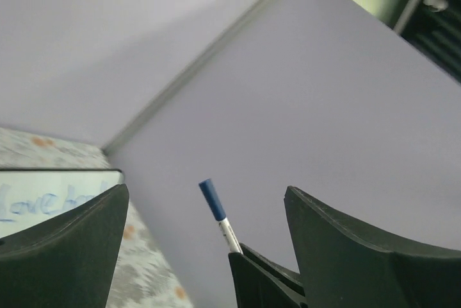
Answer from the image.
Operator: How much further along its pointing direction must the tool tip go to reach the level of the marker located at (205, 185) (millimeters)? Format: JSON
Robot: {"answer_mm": 58}
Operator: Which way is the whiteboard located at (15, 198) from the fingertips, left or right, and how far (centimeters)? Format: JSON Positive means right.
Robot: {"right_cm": -28.5}
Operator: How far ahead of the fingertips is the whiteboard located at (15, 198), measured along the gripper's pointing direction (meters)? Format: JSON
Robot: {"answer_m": 0.127}
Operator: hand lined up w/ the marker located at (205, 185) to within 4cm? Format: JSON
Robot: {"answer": false}
